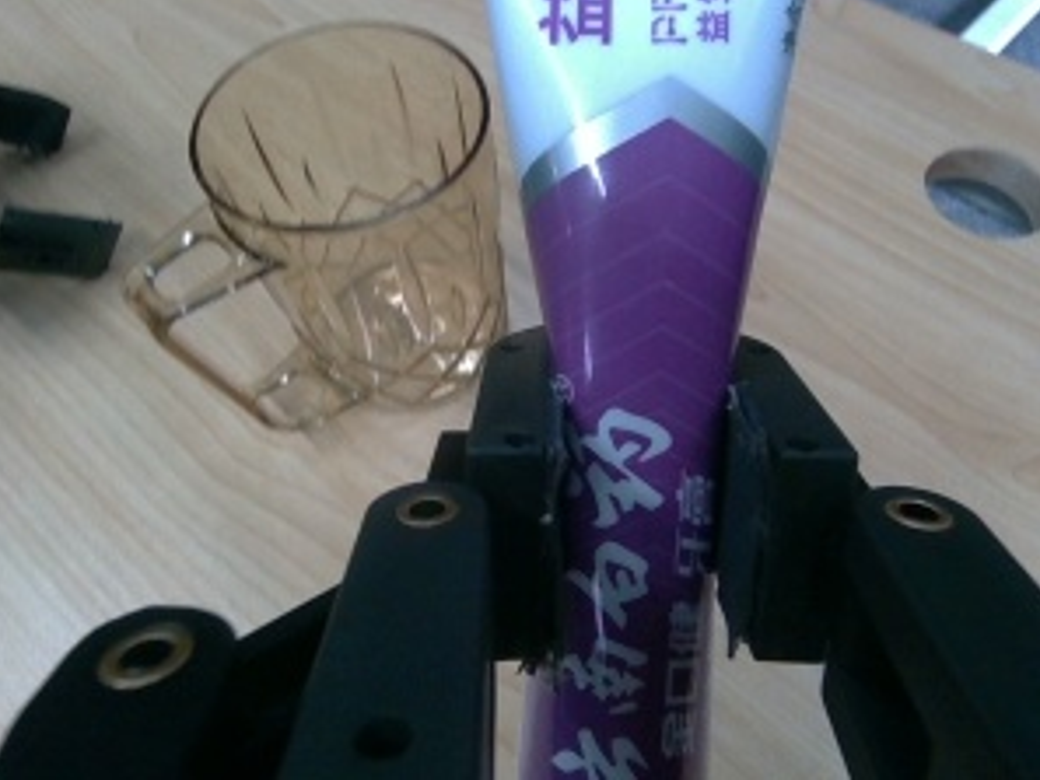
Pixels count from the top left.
camera to the cup @ (344,159) distance pls
25.2 centimeters.
Measure the straight-line distance from the tube @ (642,26) to the cup @ (344,159).
19.6 centimeters.
The cup @ (344,159) — how wide is it in reality?
8.7 centimeters.
